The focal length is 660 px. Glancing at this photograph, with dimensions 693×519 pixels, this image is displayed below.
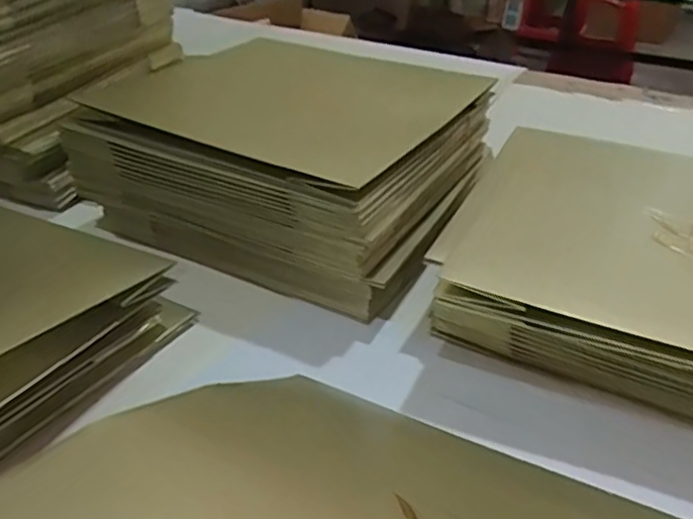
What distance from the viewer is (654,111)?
1.029 metres

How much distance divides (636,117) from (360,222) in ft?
2.434

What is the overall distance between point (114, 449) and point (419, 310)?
1.040 feet

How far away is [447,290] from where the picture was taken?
0.454 m

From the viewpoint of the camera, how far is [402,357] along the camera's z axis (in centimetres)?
50.3

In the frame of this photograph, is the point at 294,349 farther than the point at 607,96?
No

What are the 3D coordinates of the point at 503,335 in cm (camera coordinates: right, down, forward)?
(11.7, 5.7, 48.8)

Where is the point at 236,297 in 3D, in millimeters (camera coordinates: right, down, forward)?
(-93, 32, 554)

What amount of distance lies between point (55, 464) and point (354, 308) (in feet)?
0.954

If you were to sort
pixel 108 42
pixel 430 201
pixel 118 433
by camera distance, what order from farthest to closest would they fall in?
pixel 108 42 → pixel 430 201 → pixel 118 433

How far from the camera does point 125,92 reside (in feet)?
2.625

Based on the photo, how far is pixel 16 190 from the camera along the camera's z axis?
26.08 inches

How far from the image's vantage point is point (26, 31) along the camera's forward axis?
2.226ft

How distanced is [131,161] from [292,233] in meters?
0.178

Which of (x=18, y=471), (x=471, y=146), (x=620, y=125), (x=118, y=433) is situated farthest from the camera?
(x=620, y=125)

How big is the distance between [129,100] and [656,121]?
78.1 cm

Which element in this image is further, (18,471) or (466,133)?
(466,133)

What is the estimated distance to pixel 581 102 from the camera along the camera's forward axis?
3.430 ft

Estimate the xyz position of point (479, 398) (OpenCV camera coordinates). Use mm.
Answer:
(95, 99, 468)

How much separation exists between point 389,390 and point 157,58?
581mm

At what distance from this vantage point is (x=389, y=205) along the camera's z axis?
512 millimetres

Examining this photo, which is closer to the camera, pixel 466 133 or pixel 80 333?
pixel 80 333

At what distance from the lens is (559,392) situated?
0.485 m
